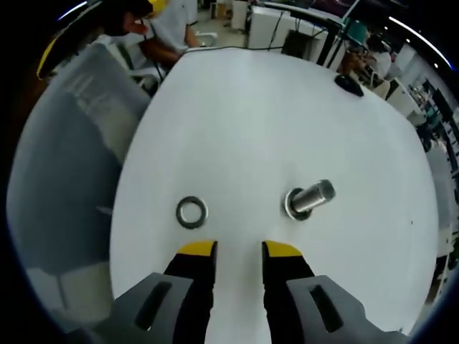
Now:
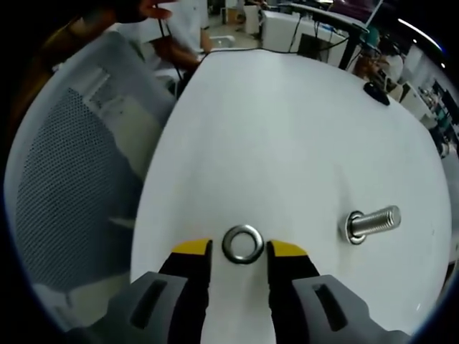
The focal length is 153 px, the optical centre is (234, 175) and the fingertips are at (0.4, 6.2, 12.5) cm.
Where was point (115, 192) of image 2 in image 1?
[101, 181]
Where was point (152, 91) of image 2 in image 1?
[131, 92]
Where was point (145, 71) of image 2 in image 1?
[125, 75]
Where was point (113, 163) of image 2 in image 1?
[99, 157]
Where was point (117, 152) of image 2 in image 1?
[104, 146]
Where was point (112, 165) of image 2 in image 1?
[99, 159]
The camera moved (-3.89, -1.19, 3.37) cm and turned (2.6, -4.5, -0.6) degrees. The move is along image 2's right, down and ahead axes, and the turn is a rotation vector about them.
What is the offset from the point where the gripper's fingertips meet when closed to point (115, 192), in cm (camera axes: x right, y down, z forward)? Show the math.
In image 1: (101, 181)
Lens distortion: too large to triangulate
Depth ≈ 13.1 cm
Right of the camera ≈ -13.4 cm
Down from the camera ≈ 1.9 cm
From the fingertips = (right, down, depth) − fingertips = (-13.4, 1.9, 13.1) − (0.4, 6.2, 12.5) = (-13.8, -4.3, 0.6) cm
Would the fingertips close on that exact spot? no
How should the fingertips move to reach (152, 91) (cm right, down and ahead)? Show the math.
In image 1: (131, 92)
Lens distortion: too large to triangulate
Depth ≈ 16.8 cm
Right of the camera ≈ -11.6 cm
Down from the camera ≈ -11.9 cm
From the fingertips = (right, down, depth) − fingertips = (-11.6, -11.9, 16.8) − (0.4, 6.2, 12.5) = (-12.0, -18.1, 4.3) cm
Would the fingertips close on that exact spot? no
